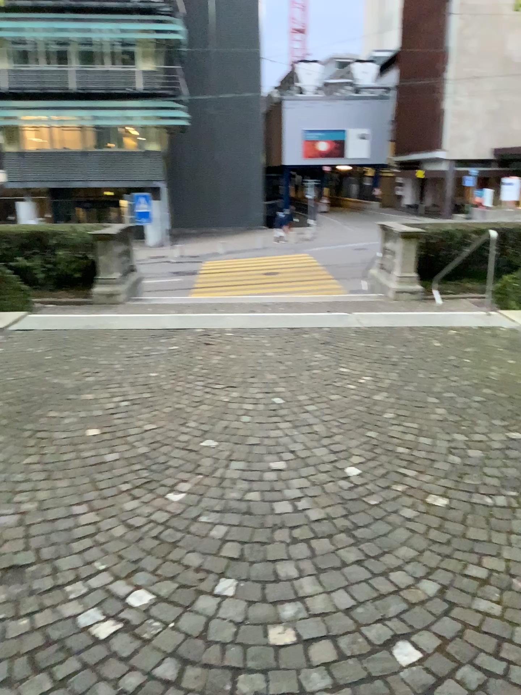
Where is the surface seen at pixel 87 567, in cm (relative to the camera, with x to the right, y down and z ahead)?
(-69, 92, 232)

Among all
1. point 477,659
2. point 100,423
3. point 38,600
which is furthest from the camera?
point 100,423

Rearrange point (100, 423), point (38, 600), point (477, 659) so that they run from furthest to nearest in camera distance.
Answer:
point (100, 423) > point (38, 600) > point (477, 659)

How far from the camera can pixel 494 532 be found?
8.33 ft

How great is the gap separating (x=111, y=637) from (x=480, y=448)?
2.30m

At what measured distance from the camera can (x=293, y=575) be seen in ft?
7.46

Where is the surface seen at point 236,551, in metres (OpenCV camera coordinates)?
(-0.10, 0.89, 2.43)

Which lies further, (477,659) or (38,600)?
(38,600)

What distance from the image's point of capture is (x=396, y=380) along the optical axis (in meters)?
4.54

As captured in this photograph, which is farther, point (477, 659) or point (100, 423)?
point (100, 423)

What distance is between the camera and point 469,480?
2984mm

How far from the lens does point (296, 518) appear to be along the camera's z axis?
2.67 m

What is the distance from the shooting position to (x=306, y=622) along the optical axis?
203cm

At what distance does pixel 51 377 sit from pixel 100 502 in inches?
82.2

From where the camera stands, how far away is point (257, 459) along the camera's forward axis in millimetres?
3246

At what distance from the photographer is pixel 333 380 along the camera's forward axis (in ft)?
14.9

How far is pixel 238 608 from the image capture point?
210 cm

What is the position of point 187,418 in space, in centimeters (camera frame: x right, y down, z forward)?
(-48, 52, 382)

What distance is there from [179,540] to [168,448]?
0.94 m

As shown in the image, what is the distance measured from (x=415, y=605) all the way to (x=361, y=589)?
20 centimetres

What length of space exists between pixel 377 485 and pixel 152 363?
2.57 m

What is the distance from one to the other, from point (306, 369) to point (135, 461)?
77.6 inches

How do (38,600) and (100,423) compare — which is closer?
(38,600)
